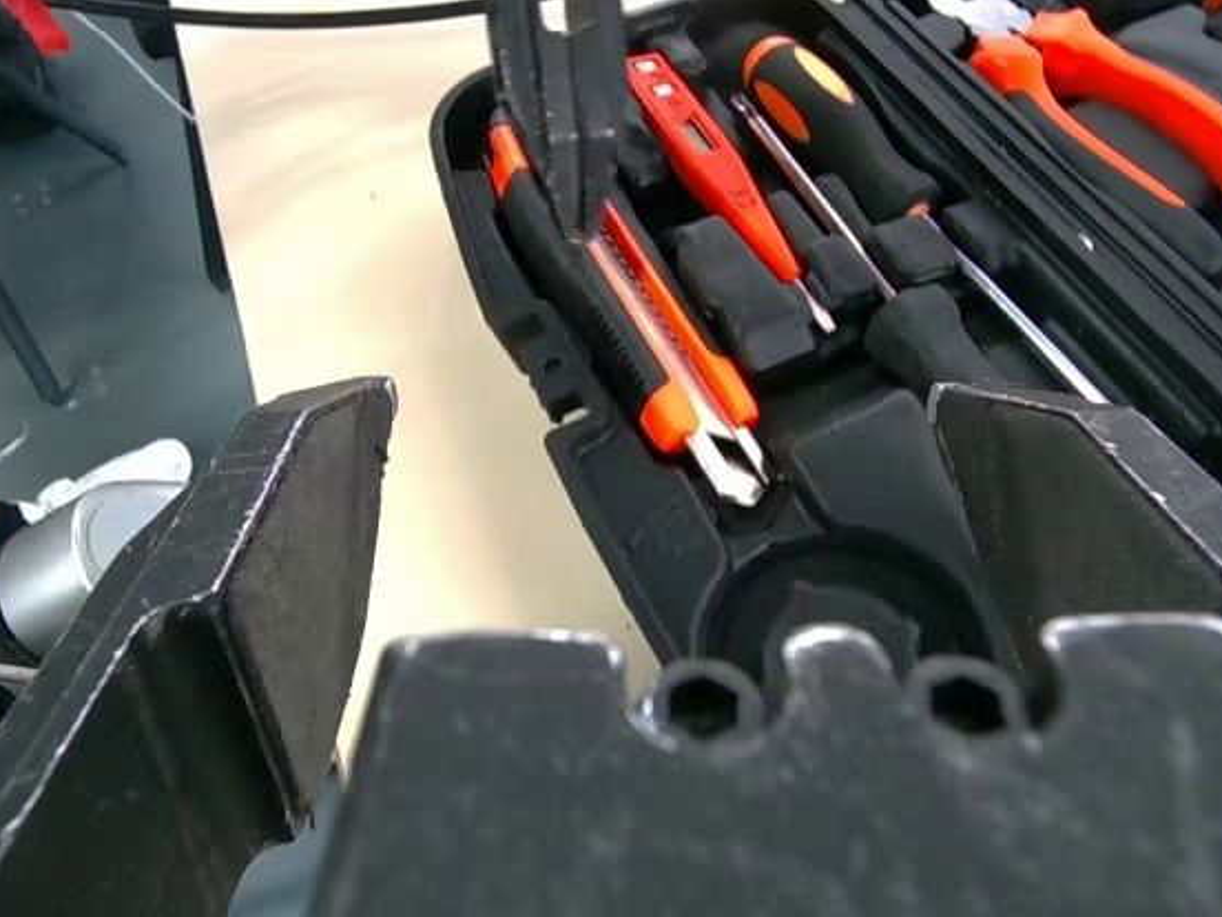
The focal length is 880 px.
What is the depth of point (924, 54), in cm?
27.0
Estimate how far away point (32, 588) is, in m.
0.359
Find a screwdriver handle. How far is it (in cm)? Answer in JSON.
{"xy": [806, 98], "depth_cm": 26.7}
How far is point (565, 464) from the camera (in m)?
0.205
